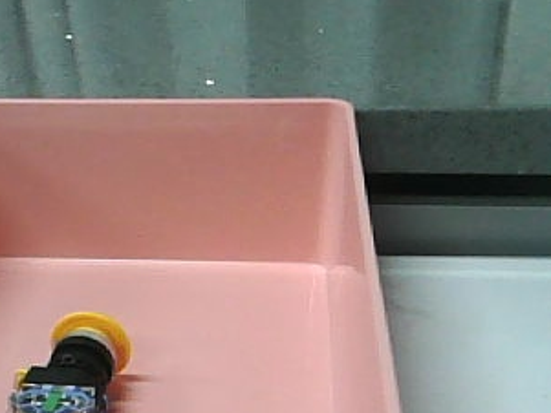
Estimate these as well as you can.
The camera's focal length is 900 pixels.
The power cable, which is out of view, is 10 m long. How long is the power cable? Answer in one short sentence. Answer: The power cable is 10 m long.
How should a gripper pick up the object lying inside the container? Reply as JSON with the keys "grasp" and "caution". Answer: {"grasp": "close the jaws around the black body", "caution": "keep clear of the container walls and don't squeeze too hard"}
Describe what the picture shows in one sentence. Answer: A pink open container sits on a pale surface in front of a grey-green backdrop, with a black and yellow component lying inside it.
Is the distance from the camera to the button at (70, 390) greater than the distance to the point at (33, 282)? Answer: no
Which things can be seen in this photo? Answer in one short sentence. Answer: There is a pink bin, a black part with a yellow round end, a pale flat surface and a grey-green backdrop.
